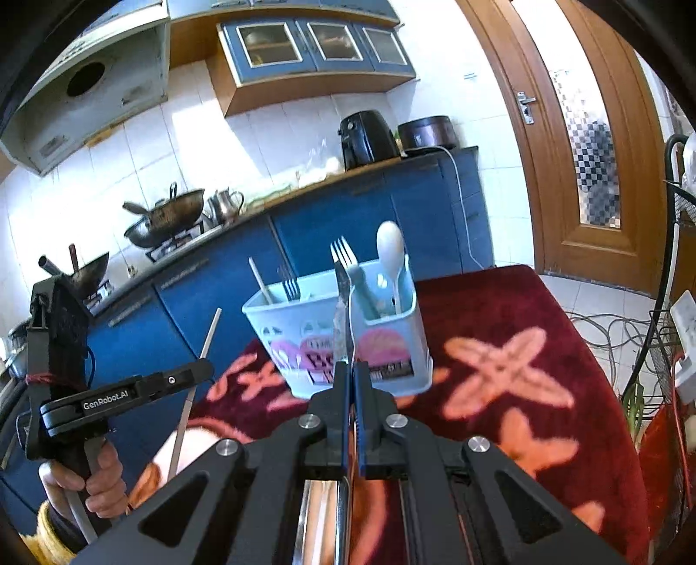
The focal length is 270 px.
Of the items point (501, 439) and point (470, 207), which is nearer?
point (501, 439)

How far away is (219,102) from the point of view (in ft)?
2.92

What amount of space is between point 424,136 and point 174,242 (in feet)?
4.13

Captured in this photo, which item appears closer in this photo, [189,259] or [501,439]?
[501,439]

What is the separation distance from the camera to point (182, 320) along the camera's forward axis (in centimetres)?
62.4

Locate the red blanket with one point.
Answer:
[522,348]

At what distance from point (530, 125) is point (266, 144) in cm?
133.6

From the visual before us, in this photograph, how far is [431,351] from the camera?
332 millimetres

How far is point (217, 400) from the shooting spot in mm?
369

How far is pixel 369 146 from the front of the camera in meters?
1.05

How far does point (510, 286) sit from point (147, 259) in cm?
126.2

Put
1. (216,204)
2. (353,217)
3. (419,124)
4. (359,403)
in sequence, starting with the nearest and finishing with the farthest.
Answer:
(359,403) < (353,217) < (216,204) < (419,124)

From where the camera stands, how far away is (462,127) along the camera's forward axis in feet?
3.94

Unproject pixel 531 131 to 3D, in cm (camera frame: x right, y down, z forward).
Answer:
(91.6, -85.6, 89.6)

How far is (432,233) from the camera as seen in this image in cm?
112.4

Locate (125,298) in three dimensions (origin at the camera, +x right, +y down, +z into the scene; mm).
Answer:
(-590, -9, 518)

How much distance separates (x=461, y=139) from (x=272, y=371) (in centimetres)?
156.3

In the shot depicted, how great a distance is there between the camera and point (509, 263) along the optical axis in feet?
4.76

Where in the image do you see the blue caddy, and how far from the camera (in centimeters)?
(400, 327), 24.6 centimeters
